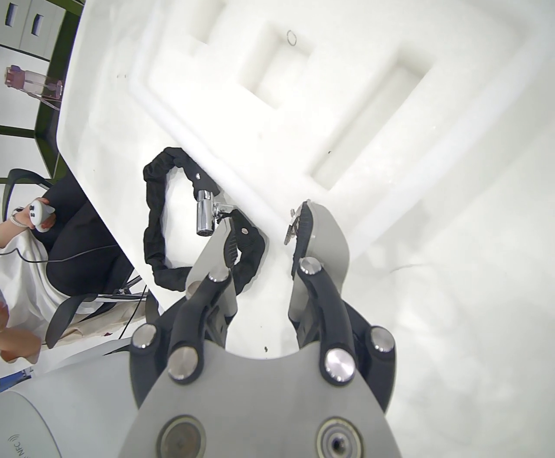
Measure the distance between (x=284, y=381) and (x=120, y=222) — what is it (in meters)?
0.408

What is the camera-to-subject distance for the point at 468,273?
0.141 metres

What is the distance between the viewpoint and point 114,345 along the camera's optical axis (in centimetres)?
45.8

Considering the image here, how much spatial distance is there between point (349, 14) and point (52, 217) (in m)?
0.844

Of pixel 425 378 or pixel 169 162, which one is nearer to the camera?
pixel 425 378

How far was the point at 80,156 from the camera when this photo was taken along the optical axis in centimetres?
40.5

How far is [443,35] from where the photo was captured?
0.105 metres

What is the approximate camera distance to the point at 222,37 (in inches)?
6.87

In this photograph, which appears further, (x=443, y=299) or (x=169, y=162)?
(x=169, y=162)

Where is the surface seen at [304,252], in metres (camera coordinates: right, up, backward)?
(0.016, -0.013, -0.093)

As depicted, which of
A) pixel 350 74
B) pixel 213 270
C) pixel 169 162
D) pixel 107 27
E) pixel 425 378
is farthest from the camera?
pixel 107 27

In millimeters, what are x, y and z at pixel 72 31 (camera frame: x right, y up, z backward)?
(-766, 761, -713)

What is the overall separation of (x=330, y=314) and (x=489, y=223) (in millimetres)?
151

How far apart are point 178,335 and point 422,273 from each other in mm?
177

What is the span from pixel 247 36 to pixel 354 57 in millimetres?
94

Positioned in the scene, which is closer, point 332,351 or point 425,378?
point 332,351

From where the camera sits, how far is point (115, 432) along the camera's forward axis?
29.4 cm

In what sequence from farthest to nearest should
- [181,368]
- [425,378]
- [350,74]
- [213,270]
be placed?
[425,378] > [350,74] > [213,270] > [181,368]

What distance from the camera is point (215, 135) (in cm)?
19.2

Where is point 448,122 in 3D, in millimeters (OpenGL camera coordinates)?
(102, 57, -107)

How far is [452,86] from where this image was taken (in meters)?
0.105

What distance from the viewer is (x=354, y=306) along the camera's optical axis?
0.616ft

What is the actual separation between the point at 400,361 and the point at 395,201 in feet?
0.492
